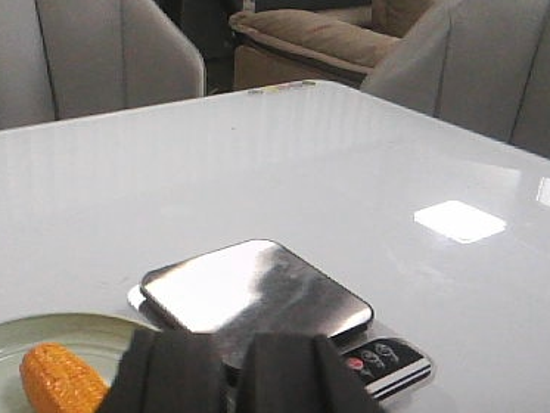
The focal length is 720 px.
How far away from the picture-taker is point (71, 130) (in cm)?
92.7

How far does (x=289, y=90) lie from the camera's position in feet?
3.804

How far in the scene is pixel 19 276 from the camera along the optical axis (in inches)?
23.97

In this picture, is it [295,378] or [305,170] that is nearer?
[295,378]

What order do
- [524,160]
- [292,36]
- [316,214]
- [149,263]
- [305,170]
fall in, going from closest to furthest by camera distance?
[149,263], [316,214], [305,170], [524,160], [292,36]

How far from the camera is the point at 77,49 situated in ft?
4.083

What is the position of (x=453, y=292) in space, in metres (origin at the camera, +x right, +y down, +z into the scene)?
(0.156, 0.076, 0.646)

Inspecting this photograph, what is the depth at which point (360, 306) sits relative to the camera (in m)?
0.546

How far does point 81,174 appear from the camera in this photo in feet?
2.652

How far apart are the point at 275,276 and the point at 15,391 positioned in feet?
0.693

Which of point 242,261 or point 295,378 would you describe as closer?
point 295,378

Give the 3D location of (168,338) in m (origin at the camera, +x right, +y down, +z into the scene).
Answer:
(-0.016, 0.020, 0.106)

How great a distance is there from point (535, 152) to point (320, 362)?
1.171 m

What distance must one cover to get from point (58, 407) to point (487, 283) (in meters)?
0.409

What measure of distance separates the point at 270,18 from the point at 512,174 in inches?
48.54

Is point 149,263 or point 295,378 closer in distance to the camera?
point 295,378

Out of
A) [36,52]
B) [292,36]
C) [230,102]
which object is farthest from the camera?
[292,36]

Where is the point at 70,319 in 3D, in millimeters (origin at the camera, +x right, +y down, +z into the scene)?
(-148, 82, 516)

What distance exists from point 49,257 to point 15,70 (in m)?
0.652

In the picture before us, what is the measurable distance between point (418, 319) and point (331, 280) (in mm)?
86

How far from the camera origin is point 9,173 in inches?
31.23

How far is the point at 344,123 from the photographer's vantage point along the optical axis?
1032mm

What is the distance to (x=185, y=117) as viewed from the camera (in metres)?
1.007
